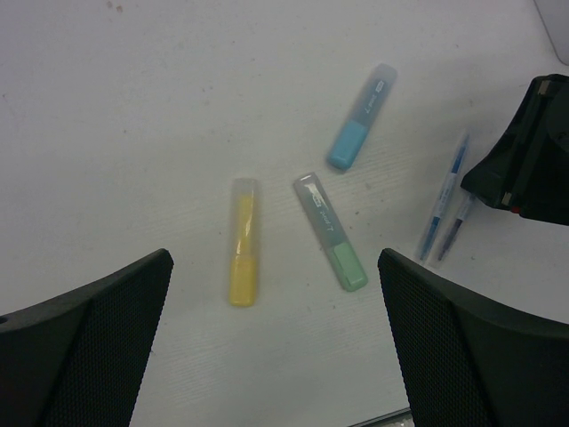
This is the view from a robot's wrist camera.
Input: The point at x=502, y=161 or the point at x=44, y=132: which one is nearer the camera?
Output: The point at x=502, y=161.
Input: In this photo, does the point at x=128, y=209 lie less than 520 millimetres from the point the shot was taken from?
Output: Yep.
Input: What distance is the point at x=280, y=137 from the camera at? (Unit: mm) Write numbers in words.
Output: Three hundred forty-three millimetres.
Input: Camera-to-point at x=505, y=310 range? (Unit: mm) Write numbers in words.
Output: Eighty-four millimetres.
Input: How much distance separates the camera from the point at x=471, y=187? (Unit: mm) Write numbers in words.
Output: Three hundred twenty-one millimetres.
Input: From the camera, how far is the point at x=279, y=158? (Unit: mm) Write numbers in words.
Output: Three hundred forty millimetres.
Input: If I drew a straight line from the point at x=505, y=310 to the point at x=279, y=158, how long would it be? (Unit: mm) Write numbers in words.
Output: Two hundred seventy-six millimetres.
